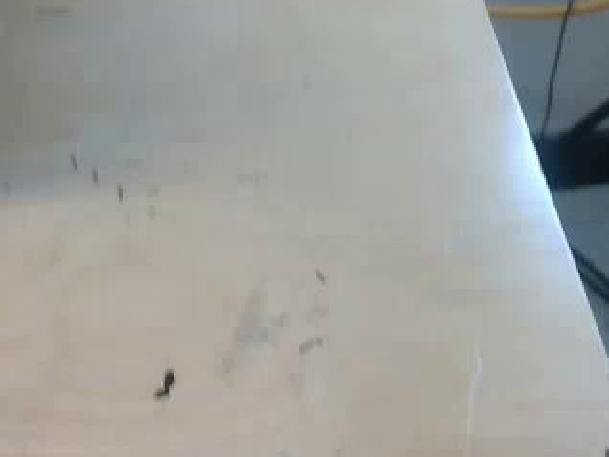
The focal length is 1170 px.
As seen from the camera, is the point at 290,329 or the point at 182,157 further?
the point at 182,157

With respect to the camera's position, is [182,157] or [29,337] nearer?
[29,337]

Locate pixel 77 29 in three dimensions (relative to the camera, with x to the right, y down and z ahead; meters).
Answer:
(-0.115, -0.101, 0.598)

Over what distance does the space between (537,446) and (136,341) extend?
15.2cm

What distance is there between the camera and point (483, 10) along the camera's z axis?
0.607m

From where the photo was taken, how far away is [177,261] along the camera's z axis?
47.2 cm

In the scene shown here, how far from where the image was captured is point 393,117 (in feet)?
1.776

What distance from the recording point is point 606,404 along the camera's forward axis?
41.5 cm

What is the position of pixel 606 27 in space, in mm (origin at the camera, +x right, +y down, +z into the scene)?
(357, -238, 1415)

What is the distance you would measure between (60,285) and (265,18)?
0.683 feet

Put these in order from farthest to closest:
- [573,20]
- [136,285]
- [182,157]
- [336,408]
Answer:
[573,20], [182,157], [136,285], [336,408]

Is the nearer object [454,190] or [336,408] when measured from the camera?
[336,408]

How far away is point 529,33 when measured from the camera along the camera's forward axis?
140.1 centimetres

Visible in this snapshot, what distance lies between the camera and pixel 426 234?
48.2 centimetres

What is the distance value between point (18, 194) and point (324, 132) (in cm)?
13.9

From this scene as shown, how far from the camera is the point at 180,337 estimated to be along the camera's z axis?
44.1 centimetres

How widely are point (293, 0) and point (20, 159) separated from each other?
0.177 m

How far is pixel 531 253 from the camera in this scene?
0.473 meters

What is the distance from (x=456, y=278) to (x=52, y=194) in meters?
0.177

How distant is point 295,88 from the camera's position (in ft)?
1.834

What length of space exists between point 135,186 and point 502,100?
17.6 cm

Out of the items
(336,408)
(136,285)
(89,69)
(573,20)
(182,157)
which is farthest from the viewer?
(573,20)

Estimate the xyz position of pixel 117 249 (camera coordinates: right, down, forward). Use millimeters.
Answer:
(-76, 9, 477)
